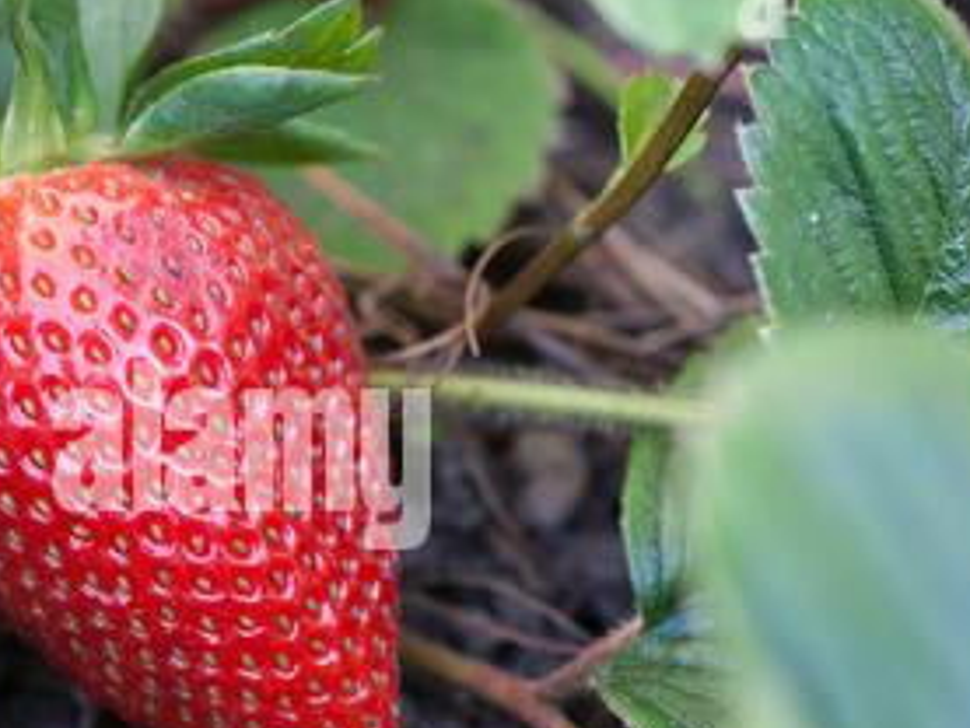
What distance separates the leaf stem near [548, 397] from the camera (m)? 0.264
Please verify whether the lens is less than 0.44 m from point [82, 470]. Yes.
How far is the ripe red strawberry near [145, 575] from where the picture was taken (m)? 0.235
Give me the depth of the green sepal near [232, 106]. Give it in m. 0.236
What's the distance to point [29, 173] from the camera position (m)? 0.242
